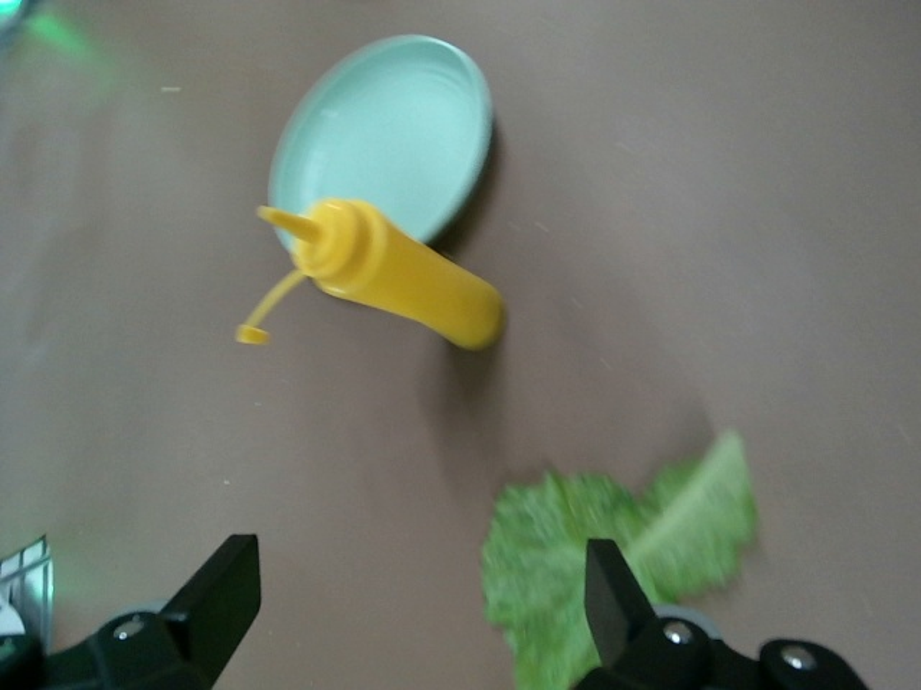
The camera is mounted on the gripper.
Horizontal position check: is the bottle @ (356,255) right or left of the leaf @ (679,535) in the image?
Answer:
left
Would a 20 centimetres advance of the gripper leave its fingertips short of the spot where they're even with the bottle @ (356,255)? (yes/no)
Answer:
no
Approaching the bottle @ (356,255): gripper up or down in frame?
Answer:
up
with the leaf @ (679,535) as reference, is the bottle @ (356,255) up or down in the image
Answer:
up
